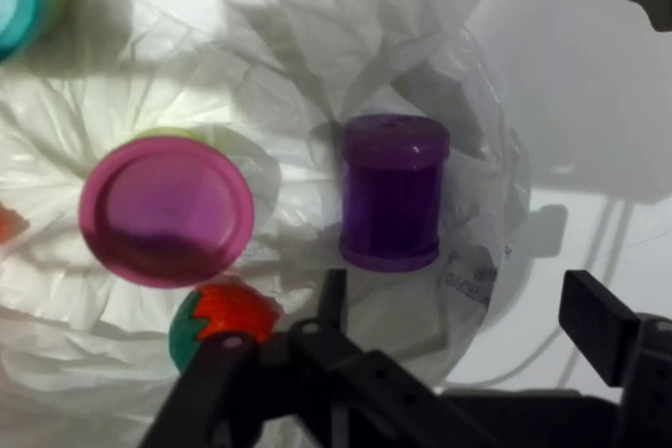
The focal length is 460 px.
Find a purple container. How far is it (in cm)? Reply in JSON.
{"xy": [391, 198], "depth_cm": 18.5}
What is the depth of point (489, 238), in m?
0.194
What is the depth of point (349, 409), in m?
0.094
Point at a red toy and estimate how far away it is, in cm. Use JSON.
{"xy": [236, 304], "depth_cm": 20.1}
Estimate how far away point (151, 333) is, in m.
0.214
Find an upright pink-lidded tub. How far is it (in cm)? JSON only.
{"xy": [168, 212], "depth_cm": 14.7}
